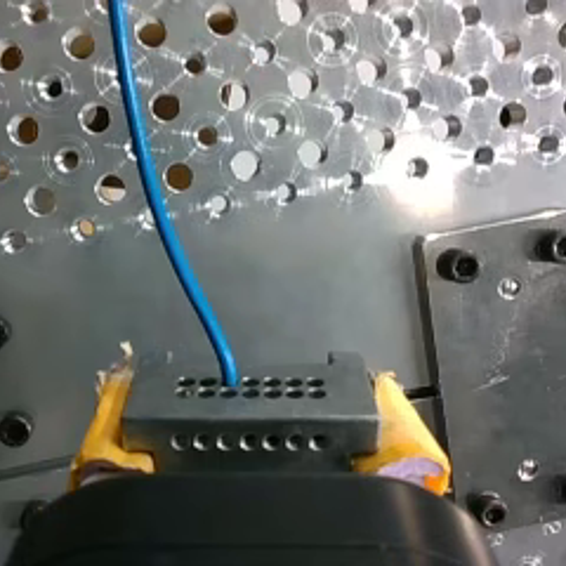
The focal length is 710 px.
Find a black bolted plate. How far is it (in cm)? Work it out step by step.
Pixel: (505, 354)
Opposite edges: (497, 223), (534, 522)
Apparent size = √((534 - 497)² + (522 - 223)²) = 301 px
True size ≈ 9.9 cm
Distance from the camera = focal length × true size / apparent size = 710 × 9.9 / 301 = 23.4 cm
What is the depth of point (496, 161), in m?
0.214
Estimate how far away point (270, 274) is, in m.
0.214
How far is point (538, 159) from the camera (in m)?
0.215
